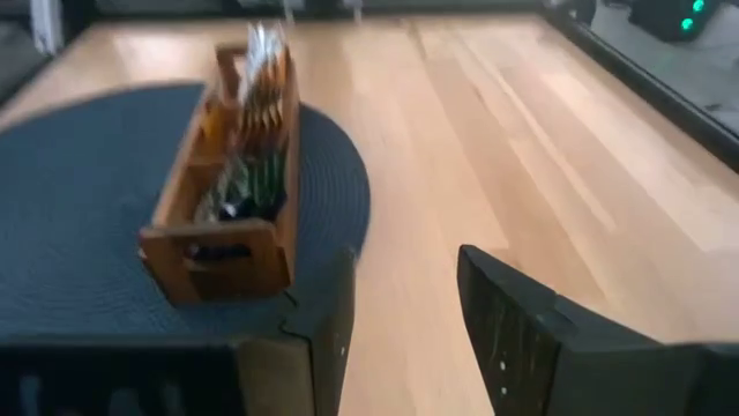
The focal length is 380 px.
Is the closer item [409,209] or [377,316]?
[377,316]

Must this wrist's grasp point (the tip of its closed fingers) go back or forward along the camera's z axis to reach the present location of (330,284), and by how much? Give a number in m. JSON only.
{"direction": "back", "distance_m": 0.027}

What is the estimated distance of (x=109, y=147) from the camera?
34.9 cm

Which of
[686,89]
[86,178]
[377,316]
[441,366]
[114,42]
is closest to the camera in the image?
[441,366]

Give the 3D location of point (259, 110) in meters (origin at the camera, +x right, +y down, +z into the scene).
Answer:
(-0.079, -0.069, 0.263)

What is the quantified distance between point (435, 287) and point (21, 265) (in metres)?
0.284

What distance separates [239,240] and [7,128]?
33.8 cm

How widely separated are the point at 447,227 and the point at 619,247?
12.9 centimetres

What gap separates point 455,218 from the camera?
297 mm

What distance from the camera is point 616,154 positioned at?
36.1 cm

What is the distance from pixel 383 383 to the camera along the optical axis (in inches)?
8.15

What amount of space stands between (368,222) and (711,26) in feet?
12.993

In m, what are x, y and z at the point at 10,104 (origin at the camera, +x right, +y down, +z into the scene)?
(-0.391, -0.113, 0.403)

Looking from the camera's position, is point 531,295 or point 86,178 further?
point 86,178

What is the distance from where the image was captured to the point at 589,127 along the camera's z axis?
39.3 cm

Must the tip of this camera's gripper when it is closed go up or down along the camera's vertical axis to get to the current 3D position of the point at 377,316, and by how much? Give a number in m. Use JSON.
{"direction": "down", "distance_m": 0.049}

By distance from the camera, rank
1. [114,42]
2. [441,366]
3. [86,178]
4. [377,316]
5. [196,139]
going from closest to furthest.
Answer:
[441,366] < [377,316] < [196,139] < [86,178] < [114,42]

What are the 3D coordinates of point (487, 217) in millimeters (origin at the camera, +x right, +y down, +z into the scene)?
(93, 7, 299)

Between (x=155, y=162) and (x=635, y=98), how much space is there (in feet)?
1.725

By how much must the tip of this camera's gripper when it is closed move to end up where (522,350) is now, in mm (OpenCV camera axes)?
(18, 8, -39)

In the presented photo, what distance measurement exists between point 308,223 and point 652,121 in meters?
0.387

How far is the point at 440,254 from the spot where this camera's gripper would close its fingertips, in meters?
0.168

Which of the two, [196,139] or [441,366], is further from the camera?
[196,139]

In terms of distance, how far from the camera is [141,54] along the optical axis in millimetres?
493

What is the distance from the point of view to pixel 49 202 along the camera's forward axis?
29.6 centimetres

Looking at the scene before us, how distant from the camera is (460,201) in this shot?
0.311 meters

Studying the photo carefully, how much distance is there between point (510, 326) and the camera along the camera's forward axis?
0.075 m
